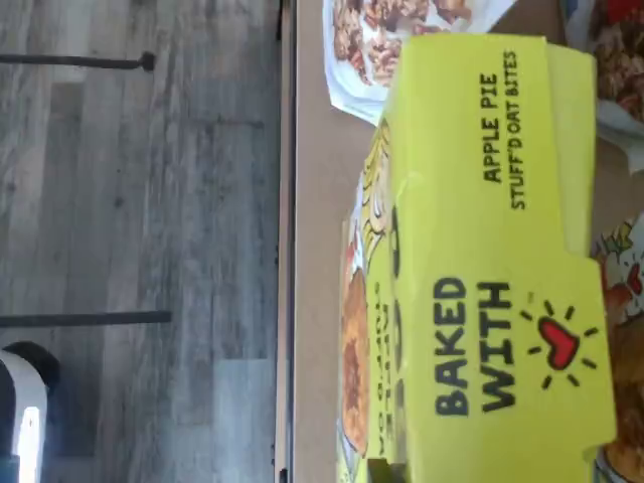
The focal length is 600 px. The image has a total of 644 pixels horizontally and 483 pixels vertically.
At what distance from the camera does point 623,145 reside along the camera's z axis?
0.319m

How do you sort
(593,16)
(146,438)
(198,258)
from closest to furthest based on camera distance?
(593,16) → (146,438) → (198,258)

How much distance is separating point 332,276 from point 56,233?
853 mm

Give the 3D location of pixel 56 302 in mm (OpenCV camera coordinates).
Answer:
(-439, 80, 979)

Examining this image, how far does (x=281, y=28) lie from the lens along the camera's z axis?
3.607 feet

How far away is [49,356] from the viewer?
33.82 inches

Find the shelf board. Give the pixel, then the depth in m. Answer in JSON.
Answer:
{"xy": [317, 252], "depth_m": 0.291}

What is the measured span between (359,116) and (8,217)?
89.2 cm

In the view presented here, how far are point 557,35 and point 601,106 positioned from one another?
61 mm

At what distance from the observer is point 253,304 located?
3.317 ft

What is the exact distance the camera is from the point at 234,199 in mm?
1060

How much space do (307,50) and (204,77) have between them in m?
0.855

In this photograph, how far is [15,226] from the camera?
3.303 feet

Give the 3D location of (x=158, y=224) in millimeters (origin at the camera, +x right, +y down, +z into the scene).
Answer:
(-292, -47, 1032)

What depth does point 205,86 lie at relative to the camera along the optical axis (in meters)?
1.115

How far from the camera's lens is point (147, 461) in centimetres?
92.7

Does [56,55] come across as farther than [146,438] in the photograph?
Yes

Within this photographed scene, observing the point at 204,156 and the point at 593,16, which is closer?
the point at 593,16
